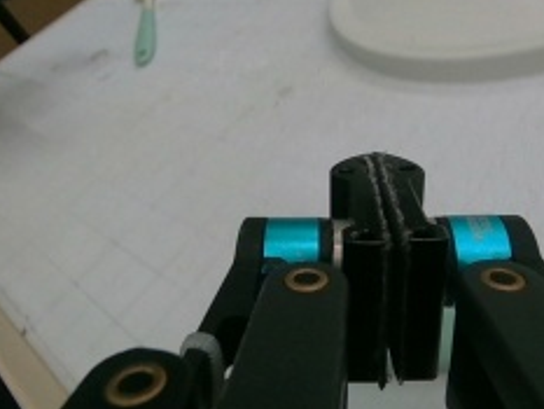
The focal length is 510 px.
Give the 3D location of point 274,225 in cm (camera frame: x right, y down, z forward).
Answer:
(0.1, 0.4, 8.8)

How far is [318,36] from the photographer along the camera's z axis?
0.293 m

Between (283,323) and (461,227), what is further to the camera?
(461,227)

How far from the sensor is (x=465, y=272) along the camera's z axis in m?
0.069

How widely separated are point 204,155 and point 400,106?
10.1 centimetres

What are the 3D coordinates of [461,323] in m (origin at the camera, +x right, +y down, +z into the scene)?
(0.026, 0.016, 0.069)

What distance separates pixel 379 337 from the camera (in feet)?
0.255

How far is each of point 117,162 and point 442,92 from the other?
0.180 meters

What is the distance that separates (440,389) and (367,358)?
0.063 m

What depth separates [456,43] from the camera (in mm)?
208

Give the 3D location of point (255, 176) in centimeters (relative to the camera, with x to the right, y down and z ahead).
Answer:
(-0.7, -1.3, 22.8)

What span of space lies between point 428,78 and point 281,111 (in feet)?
0.246

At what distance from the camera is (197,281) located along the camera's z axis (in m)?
0.199

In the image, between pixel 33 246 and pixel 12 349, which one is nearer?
pixel 12 349

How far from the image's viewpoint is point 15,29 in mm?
1787

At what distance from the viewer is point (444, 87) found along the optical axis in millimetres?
212

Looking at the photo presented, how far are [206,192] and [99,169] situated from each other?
91mm

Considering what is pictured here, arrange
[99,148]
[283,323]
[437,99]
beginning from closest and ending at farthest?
[283,323] < [437,99] < [99,148]

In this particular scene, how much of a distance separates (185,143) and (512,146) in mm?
165

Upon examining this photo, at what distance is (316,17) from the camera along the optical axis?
1.023 feet

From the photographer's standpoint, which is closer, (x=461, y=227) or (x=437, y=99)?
(x=461, y=227)

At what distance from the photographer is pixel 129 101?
1.126 feet

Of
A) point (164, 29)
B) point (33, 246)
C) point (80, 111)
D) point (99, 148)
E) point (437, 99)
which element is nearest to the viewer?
point (437, 99)
